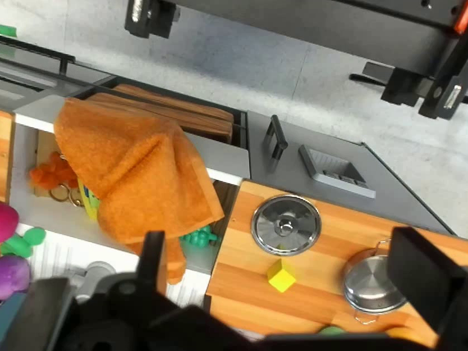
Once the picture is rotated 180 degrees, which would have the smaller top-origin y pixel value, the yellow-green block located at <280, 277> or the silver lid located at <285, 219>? The yellow-green block
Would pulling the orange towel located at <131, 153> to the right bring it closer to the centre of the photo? Yes
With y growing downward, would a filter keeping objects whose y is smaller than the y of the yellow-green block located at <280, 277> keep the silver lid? Yes
